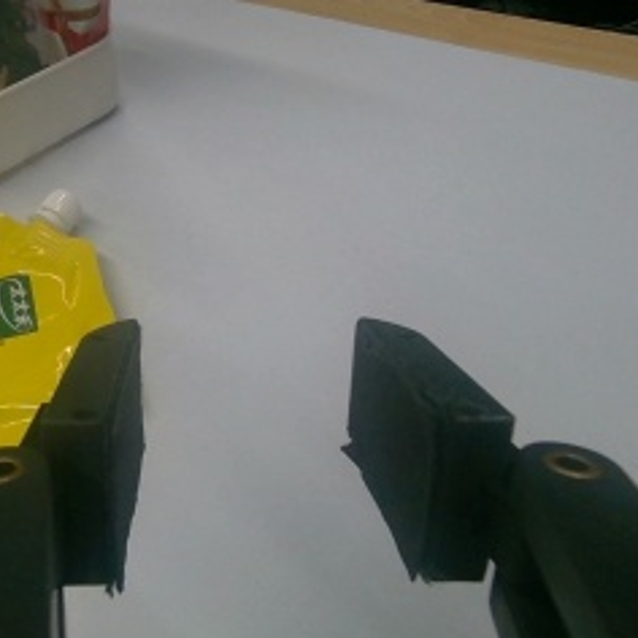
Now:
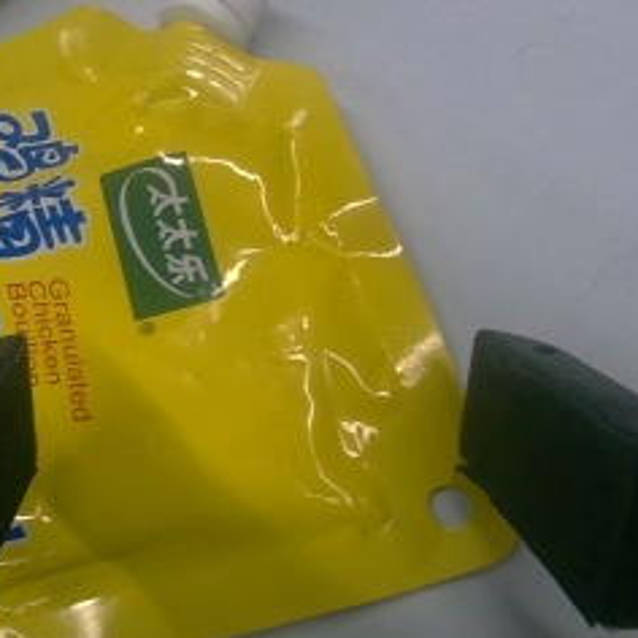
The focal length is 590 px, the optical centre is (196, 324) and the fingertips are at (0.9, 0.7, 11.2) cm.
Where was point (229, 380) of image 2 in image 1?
[33, 362]
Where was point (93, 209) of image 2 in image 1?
out of view
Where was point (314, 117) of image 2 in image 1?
[87, 261]
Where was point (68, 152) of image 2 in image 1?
out of view
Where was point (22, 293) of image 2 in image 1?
out of view
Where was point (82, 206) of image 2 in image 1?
out of view
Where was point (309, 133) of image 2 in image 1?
[84, 267]
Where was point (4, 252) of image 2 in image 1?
out of view
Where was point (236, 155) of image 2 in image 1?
[54, 273]
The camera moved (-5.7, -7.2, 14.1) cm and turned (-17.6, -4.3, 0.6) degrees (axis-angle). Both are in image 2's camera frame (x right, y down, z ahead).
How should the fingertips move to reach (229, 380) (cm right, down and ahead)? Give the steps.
Same point in image 1: (33, 362)
Lens distortion: small
Without the rotation = (33, 362) rotated by (17.6, 4.3, -0.6) degrees = (76, 180)
Disparity in y = 180 - 380 = -200 px
Pixels from centre = 180 - 324 = -144 px
Depth = (focal length * move down - pixels from centre * move ahead) / disparity = (590 * (-7.2) - (-144) * 14.1) / (-200) = (-4248 - (-2030.4)) / (-200) = -2217.6 / (-200) = 11.1 cm
Right of the camera = (x - centre x) * depth / focal length = (229 - 196) * 11.1 / 590 = 0.6 cm
Down from the camera = (y - centre y) * depth / focal length = (380 - 324) * 11.1 / 590 = 1.1 cm
Offset = (right, down, depth) - fingertips = (0.6, 1.1, 11.1) - (0.9, 0.7, 11.2) = (-0.3, 0.4, -0.1) cm
Would closing now pinch that exact spot? yes
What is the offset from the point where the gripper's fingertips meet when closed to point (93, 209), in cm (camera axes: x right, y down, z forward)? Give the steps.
Same point in image 1: out of view, so can't triangulate
Estimated depth ≈ 12.3 cm
Right of the camera = (x - centre x) * depth / focal length = (93 - 196) * 12.3 / 590 = -2.1 cm
Down from the camera = (y - centre y) * depth / focal length = (209 - 324) * 12.3 / 590 = -2.4 cm
Offset = (right, down, depth) - fingertips = (-2.1, -2.4, 12.3) - (0.9, 0.7, 11.2) = (-3.0, -3.1, 1.1) cm
Would closing now pinch that exact spot? no
